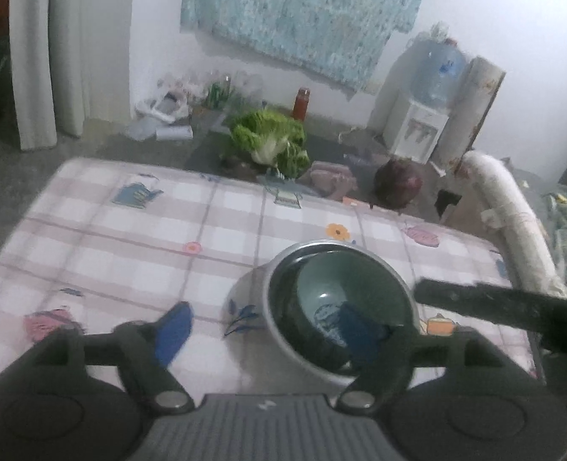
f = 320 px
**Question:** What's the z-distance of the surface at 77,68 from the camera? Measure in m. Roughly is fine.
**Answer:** It's 1.10 m away.

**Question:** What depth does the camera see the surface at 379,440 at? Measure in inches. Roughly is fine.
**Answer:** I'd say 2 in.

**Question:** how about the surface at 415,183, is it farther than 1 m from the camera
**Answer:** no

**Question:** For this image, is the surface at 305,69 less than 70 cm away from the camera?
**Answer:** no

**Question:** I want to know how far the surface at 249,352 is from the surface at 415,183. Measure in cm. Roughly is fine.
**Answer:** My estimate is 48 cm.

